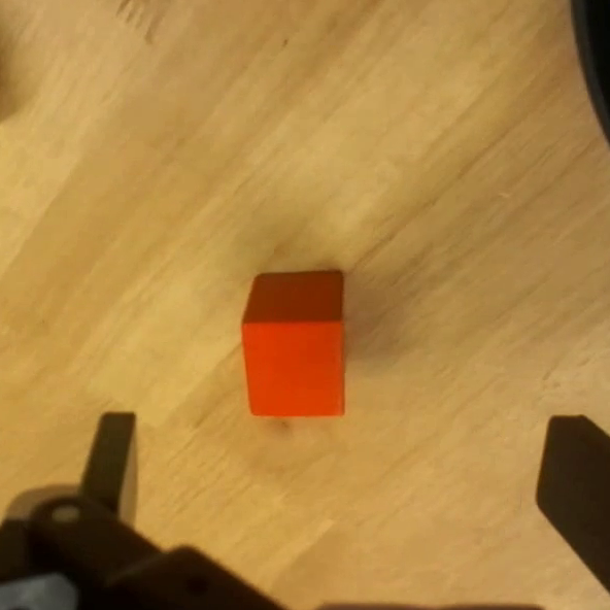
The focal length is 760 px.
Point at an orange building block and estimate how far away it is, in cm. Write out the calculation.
Location: (295, 303)
Opposite edges: (292, 273), (293, 417)
Apparent size = √((293 − 292)² + (417 − 273)²) = 144 px
Actual size ≈ 4.4 cm
Depth = focal length × actual size / apparent size = 760 × 4.4 / 144 = 23.2 cm
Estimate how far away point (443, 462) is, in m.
0.263
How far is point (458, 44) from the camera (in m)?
0.195
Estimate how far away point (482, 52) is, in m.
0.195
